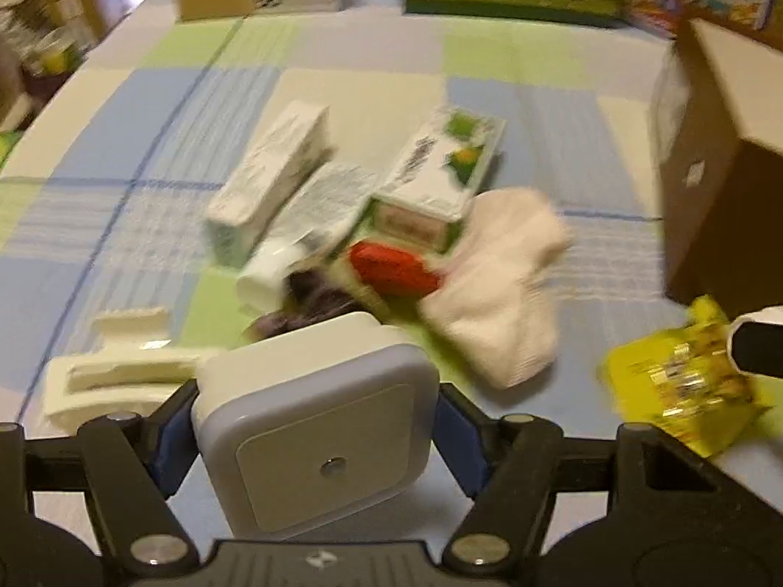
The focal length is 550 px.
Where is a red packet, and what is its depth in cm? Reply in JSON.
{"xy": [392, 267], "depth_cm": 26.3}
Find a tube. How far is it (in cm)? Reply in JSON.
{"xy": [307, 226], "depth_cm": 31.6}
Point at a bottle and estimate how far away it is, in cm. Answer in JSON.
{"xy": [778, 318], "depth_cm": 15.4}
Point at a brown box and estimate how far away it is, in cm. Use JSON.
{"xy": [778, 204], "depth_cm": 21.3}
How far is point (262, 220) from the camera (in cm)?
30.6
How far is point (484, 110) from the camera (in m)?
0.432
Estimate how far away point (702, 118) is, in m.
0.276
